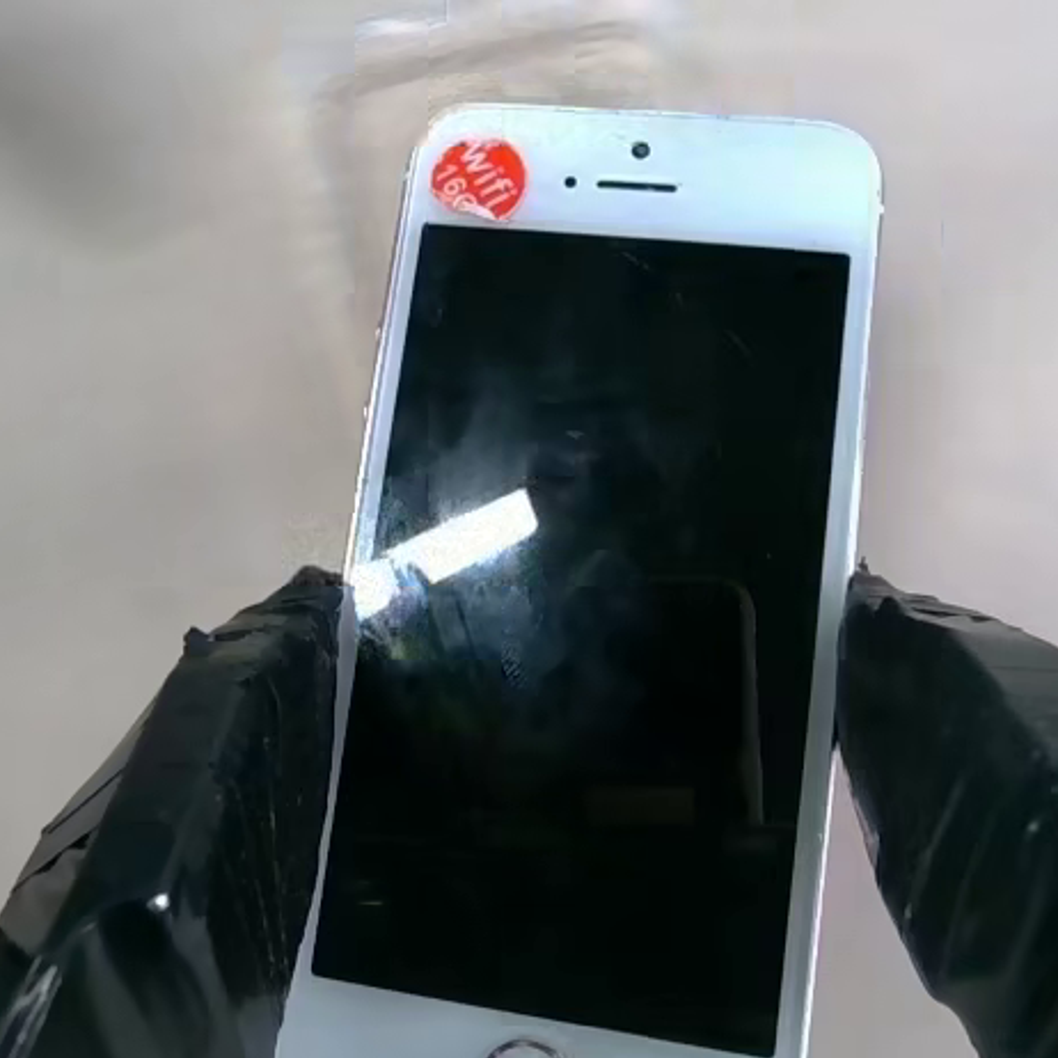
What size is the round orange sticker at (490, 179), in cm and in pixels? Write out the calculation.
Actual span ≈ 1.1 cm
Edges: (431, 179), (525, 179)
Span in the image = 525 − 431 = 94 px
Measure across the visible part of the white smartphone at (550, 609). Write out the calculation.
Actual span ≈ 5.2 cm
Edges: (353, 591), (834, 637)
Span in the image = √((834 − 353)² + (637 − 591)²) = 483 px
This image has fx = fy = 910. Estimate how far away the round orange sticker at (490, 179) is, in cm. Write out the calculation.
Distance = focal length × actual span / span in the image = 910 × 1.1 / 94 = 10.6 cm
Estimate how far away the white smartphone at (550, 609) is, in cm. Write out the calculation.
Distance = focal length × actual span / span in the image = 910 × 5.2 / 483 = 9.8 cm
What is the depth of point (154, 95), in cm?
13.4
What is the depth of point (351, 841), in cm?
9.6
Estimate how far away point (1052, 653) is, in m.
0.072
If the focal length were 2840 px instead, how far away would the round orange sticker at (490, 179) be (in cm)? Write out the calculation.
Distance = focal length × actual span / span in the image = 2840 × 1.1 / 94 = 33.2 cm
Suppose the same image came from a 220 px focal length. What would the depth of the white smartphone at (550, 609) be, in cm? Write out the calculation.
Distance = focal length × actual span / span in the image = 220 × 5.2 / 483 = 2.4 cm
